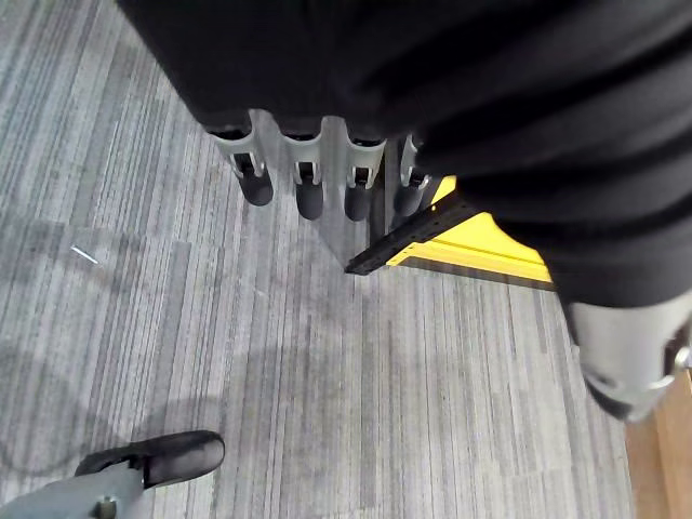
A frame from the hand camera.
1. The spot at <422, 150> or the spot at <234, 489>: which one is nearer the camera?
The nearer to the camera, of the spot at <422, 150> and the spot at <234, 489>, is the spot at <422, 150>.
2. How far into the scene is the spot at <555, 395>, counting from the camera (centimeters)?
In this image, the depth of the spot at <555, 395> is roughly 88.2 cm.
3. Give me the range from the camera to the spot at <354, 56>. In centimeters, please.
The camera sees the spot at <354, 56> at a depth of 5.4 cm.
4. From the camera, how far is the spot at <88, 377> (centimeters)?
The spot at <88, 377> is at a depth of 52.7 cm.
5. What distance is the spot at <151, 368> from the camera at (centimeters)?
Measured from the camera, the spot at <151, 368> is 55.9 cm away.
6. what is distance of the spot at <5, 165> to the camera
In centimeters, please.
The distance from the camera to the spot at <5, 165> is 54.2 cm.
